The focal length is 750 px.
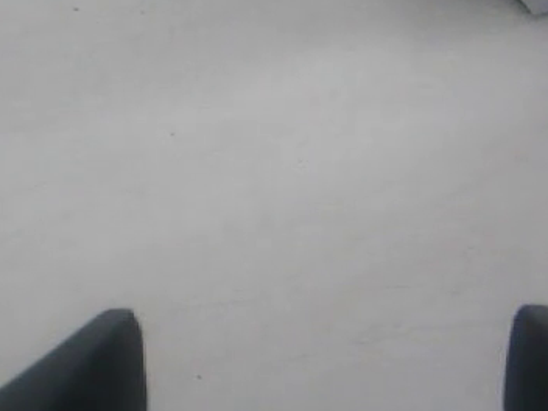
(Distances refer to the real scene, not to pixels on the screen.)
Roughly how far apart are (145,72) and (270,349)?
188mm

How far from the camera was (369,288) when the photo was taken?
387 millimetres

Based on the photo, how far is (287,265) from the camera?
39.1cm

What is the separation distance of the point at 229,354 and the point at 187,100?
158 millimetres

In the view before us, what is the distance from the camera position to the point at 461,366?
36.8 centimetres

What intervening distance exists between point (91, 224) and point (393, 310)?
0.533 feet

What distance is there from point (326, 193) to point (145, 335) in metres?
0.124

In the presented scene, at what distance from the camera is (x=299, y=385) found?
1.176ft

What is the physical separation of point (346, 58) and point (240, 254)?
154mm

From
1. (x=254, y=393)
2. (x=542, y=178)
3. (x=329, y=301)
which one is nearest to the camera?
(x=254, y=393)

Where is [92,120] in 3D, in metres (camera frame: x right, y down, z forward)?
(-0.102, -0.048, 0.432)

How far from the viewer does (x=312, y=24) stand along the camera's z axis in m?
0.483

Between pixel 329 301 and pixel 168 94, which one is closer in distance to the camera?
pixel 329 301

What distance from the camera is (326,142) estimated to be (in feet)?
1.426

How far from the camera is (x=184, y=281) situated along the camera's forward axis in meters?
0.383

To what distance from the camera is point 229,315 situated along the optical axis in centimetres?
37.5

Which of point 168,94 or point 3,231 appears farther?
point 168,94

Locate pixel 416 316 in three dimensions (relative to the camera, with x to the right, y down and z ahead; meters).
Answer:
(0.073, 0.057, 0.380)

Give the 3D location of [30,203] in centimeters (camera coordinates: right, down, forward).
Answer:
(-12.7, -0.1, 40.2)

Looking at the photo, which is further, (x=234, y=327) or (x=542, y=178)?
(x=542, y=178)

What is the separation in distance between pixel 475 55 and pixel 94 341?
422 mm

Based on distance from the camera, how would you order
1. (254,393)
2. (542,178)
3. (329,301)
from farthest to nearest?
(542,178)
(329,301)
(254,393)

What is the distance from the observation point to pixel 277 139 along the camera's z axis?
43.3cm
